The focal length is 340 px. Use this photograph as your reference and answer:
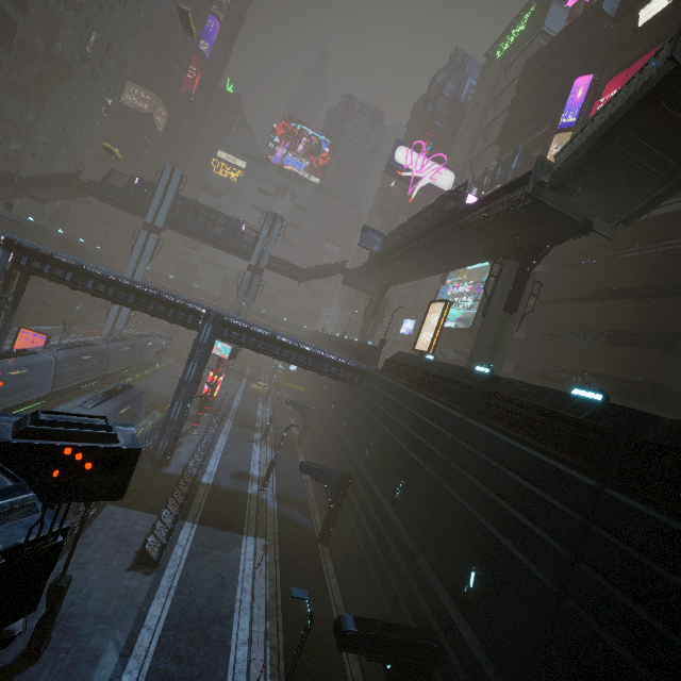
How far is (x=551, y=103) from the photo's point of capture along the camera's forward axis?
36.6m

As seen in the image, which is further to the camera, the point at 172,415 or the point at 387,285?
the point at 387,285

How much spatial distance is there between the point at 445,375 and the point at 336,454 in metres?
13.6

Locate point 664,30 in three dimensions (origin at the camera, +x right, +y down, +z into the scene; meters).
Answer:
(25.38, -24.30, 26.67)

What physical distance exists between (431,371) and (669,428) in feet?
37.0

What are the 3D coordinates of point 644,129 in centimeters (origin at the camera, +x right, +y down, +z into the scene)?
(1215, -845, 1362)

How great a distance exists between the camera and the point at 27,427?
627 cm

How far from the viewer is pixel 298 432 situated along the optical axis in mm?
45781

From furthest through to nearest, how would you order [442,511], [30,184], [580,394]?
[30,184] > [442,511] > [580,394]

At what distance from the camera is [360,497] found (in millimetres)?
20750

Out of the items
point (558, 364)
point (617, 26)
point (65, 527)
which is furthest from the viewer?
point (617, 26)

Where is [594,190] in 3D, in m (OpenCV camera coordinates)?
(11.89, -7.00, 15.95)

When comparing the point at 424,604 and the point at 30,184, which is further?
the point at 30,184

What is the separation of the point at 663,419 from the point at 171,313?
2579 cm

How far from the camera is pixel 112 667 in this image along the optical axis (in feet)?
37.9

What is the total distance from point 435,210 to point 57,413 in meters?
27.6

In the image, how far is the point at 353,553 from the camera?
19.4 meters

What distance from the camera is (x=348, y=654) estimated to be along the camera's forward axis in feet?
50.3

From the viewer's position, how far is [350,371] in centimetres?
2789

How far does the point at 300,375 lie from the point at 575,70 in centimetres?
5273

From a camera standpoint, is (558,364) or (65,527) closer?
(65,527)

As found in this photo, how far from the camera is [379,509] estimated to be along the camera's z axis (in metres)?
18.1

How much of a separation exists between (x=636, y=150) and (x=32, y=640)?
28572mm
